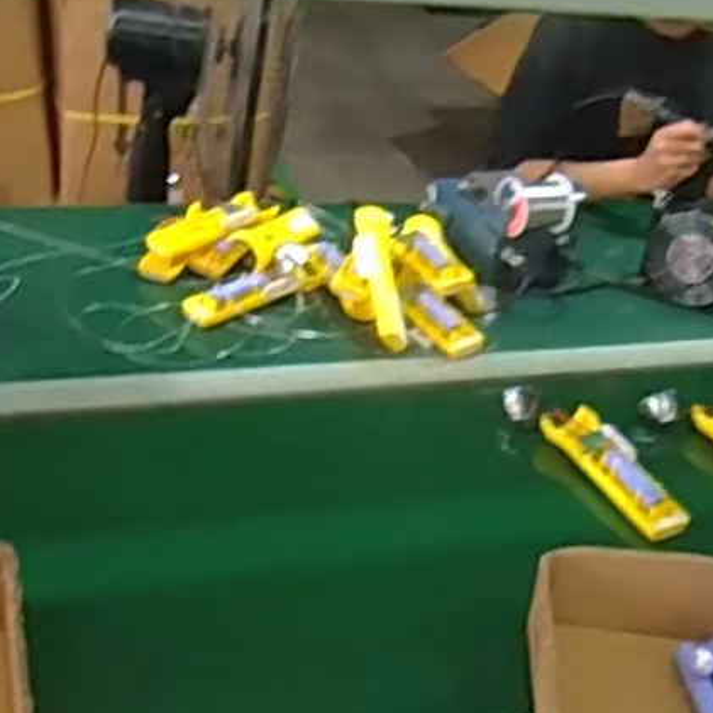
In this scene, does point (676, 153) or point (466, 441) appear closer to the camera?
point (466, 441)

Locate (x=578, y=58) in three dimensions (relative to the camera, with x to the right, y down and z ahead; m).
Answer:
(0.318, -0.428, 1.494)

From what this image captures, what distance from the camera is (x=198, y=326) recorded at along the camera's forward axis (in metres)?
1.113

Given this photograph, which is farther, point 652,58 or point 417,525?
point 652,58

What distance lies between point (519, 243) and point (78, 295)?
0.498 metres

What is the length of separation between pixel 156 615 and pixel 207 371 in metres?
0.232

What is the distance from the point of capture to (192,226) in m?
1.217

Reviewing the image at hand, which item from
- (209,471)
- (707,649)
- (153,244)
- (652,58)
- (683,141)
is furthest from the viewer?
(652,58)

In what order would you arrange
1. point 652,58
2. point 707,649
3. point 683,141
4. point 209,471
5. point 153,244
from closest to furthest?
point 707,649 → point 209,471 → point 153,244 → point 683,141 → point 652,58

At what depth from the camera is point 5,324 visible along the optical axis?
1089 millimetres

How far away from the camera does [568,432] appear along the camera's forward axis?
39.32 inches

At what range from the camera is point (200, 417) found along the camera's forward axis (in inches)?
39.01

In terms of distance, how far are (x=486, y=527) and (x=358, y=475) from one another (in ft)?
0.444

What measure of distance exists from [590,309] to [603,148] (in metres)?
0.458

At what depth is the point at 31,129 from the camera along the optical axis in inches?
103.79

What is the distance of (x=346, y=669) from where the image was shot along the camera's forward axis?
1.016m

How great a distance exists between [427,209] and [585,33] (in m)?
0.373

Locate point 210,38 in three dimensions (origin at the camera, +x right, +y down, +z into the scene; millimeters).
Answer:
(-192, -420, 1396)

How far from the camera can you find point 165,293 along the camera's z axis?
118.2cm

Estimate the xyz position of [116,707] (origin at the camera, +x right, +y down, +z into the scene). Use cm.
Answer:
(-21.4, 31.2, 97.0)

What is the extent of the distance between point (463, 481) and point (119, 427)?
12.95 inches

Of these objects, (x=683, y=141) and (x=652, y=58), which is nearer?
(x=683, y=141)

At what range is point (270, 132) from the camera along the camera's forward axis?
1.468 metres
